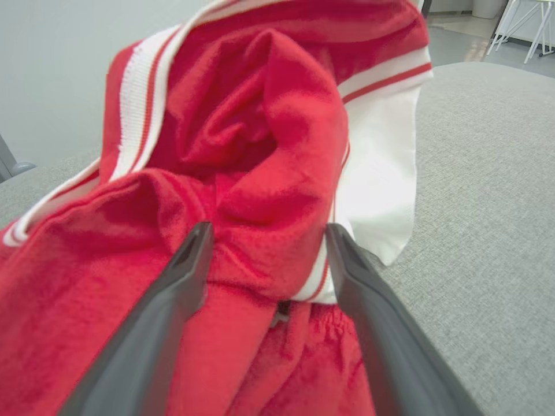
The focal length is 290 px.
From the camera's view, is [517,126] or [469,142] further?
[517,126]

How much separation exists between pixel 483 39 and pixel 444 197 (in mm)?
4006

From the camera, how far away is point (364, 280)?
8.2 centimetres

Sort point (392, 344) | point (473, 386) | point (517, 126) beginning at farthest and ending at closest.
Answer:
point (517, 126) → point (473, 386) → point (392, 344)

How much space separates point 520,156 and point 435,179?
129 mm

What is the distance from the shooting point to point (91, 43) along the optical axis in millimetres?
452

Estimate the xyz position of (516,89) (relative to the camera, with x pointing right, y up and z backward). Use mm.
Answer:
(401, 200, -487)

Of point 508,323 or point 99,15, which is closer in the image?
point 508,323

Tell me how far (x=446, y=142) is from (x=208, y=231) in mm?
320

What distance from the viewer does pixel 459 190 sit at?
0.863 ft

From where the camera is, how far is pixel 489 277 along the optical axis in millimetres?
198

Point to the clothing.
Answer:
(235, 127)

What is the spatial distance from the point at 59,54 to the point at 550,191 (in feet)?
2.225

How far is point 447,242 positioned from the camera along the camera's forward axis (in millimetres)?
217

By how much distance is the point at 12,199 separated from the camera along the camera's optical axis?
0.242m

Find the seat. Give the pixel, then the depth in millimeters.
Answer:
(524,203), 258 millimeters

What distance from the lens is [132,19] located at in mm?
472

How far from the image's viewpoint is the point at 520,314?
0.180 metres

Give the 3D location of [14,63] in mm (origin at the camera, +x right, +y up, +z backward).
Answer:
(-411, 227, -401)
